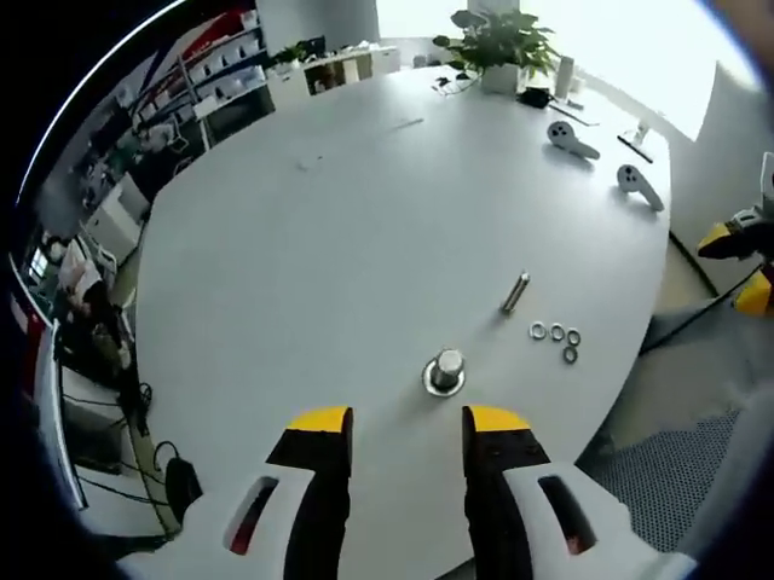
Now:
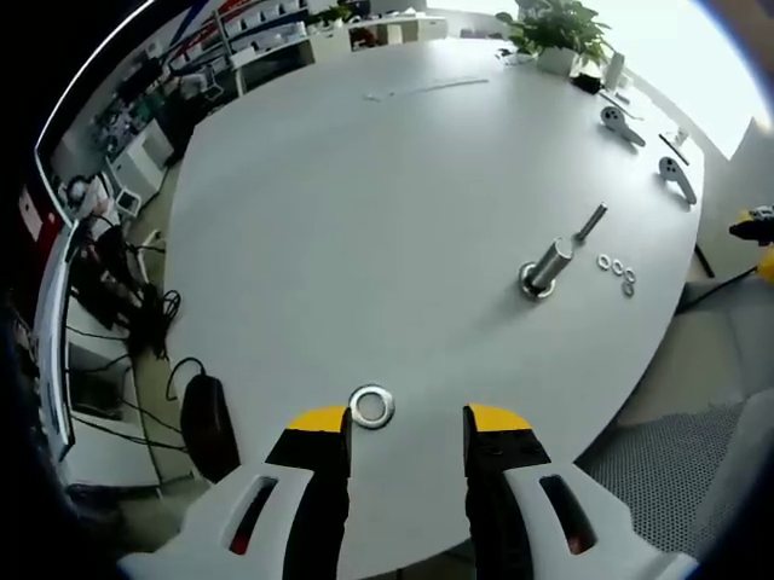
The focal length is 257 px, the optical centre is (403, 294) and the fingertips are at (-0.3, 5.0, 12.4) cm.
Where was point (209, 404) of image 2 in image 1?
[186, 482]
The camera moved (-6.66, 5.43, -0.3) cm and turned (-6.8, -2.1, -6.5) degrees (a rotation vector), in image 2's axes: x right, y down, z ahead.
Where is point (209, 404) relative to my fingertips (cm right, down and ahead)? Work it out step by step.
Same point in image 1: (186, 482)
Lens distortion: too large to triangulate
Estimated depth ≈ 16.8 cm
Right of the camera ≈ -17.7 cm
Down from the camera ≈ 10.0 cm
From the fingertips = (right, down, depth) - fingertips = (-17.7, 10.0, 16.8) - (-0.3, 5.0, 12.4) = (-17.4, 5.0, 4.4) cm
Between the fingers? no
